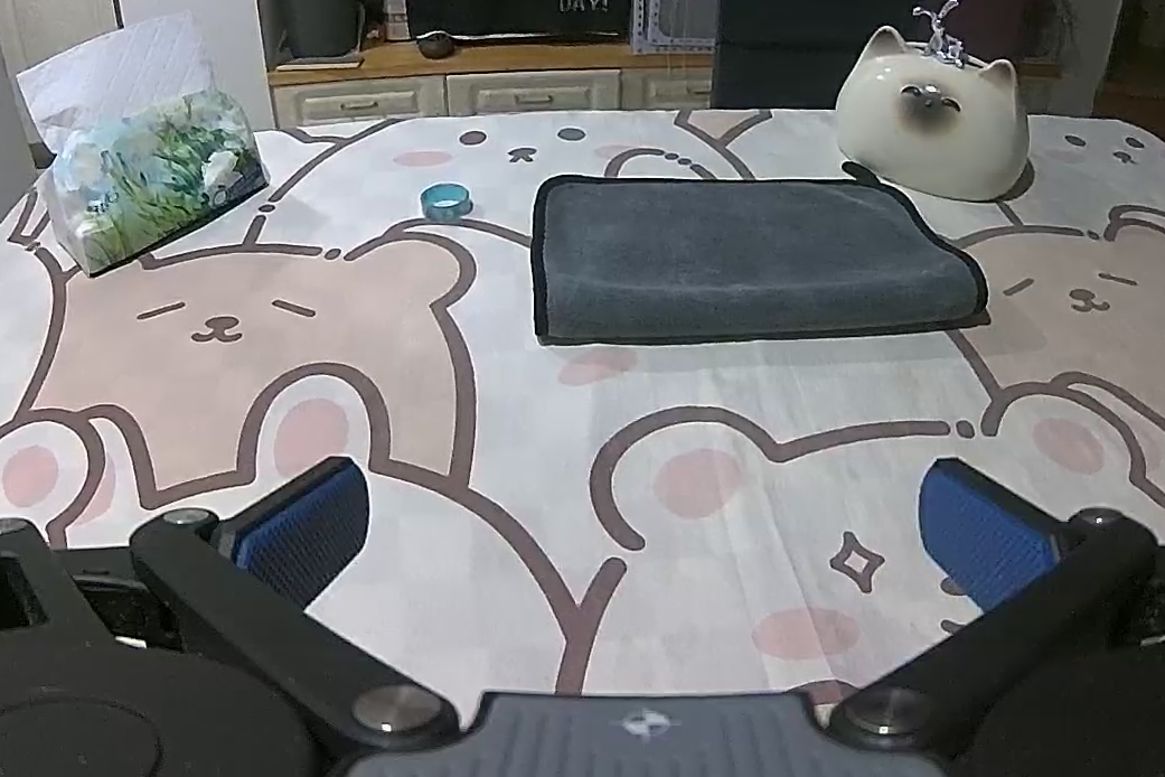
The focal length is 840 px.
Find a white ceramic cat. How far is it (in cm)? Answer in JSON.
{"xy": [933, 130], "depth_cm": 66.1}
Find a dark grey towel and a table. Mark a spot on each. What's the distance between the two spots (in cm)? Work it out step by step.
Dark grey towel: pixel (752, 261), depth: about 57.2 cm
Table: pixel (535, 415), depth: about 46.2 cm
Offset in the image plane: about 16.1 cm
Depth offset = 57.2 - 46.2 = 11.0 cm
Straight-line distance = sqrt(offset in the image plane^2 + depth offset^2) = sqrt(16.1^2 + 11.0^2) = 19.5 cm
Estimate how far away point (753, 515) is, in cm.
41.1
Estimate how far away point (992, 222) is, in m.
0.660
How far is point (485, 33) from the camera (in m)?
2.259
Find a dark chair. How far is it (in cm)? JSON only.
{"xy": [820, 3], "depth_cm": 137.5}
